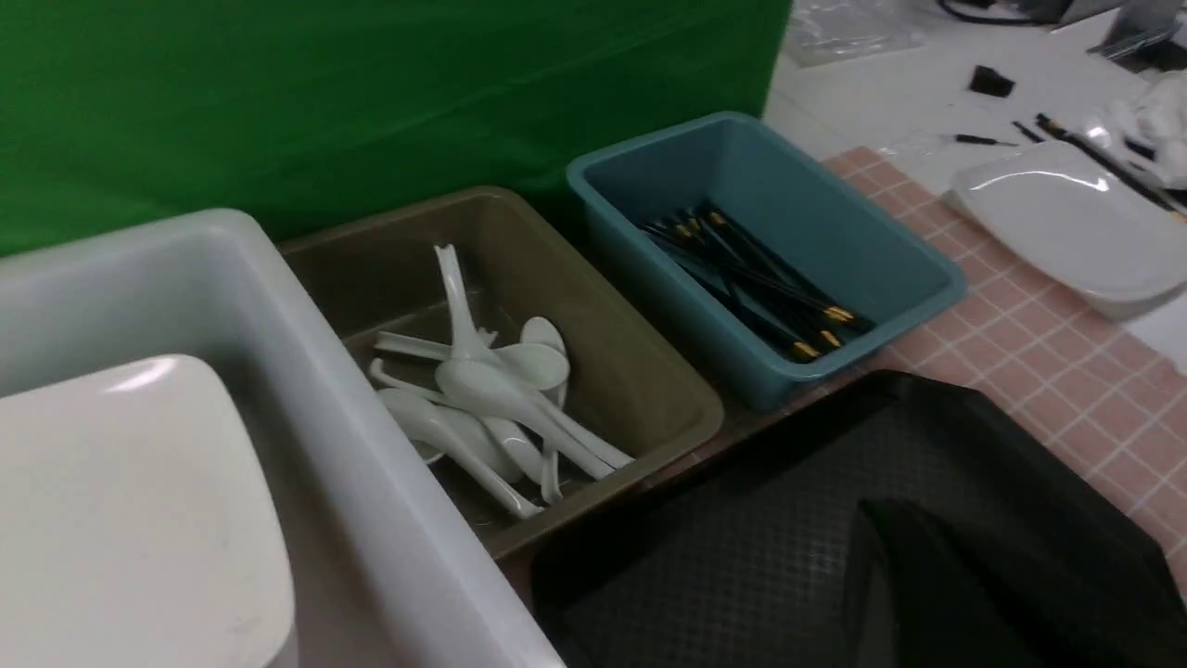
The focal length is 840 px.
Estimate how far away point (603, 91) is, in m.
0.72
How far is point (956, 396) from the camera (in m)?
0.72
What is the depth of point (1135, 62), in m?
1.26
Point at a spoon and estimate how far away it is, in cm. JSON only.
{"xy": [471, 381], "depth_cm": 61.4}
